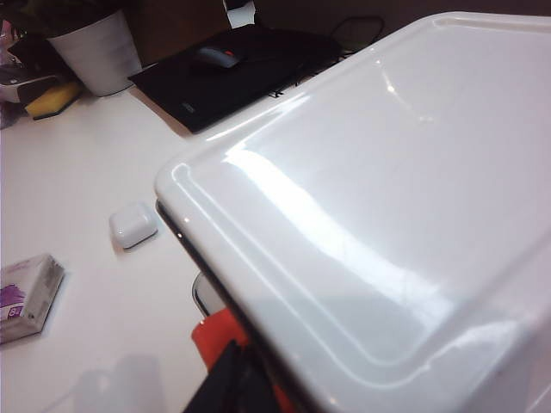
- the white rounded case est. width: 1.7 inches.
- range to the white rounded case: 15.1 inches.
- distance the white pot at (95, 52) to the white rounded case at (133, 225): 21.6 inches.
